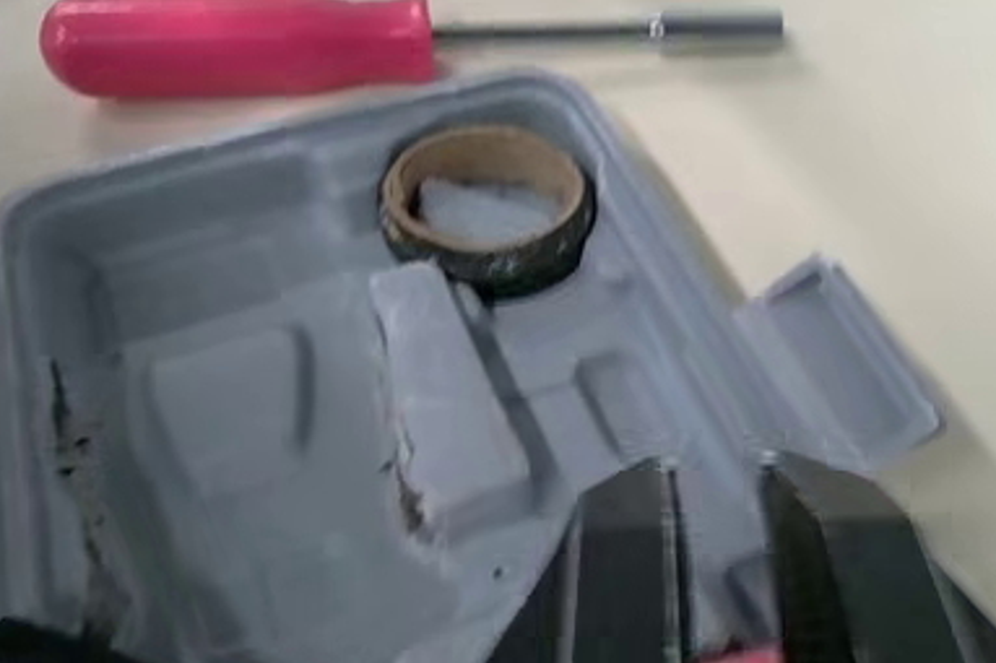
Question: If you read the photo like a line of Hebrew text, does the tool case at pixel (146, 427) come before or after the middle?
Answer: after

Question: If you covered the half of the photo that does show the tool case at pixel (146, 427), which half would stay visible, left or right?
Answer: right

